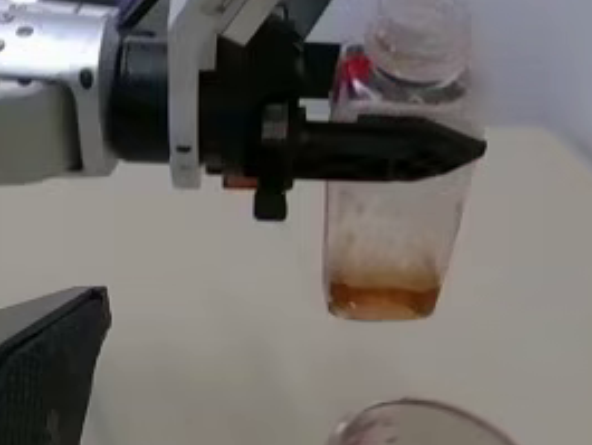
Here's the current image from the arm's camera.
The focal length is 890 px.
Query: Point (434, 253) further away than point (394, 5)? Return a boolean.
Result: true
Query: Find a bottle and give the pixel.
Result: (387, 240)
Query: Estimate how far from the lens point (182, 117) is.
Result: 30.3 cm
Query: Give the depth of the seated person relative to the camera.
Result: not in the image
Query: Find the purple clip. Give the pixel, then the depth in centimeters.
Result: not in the image
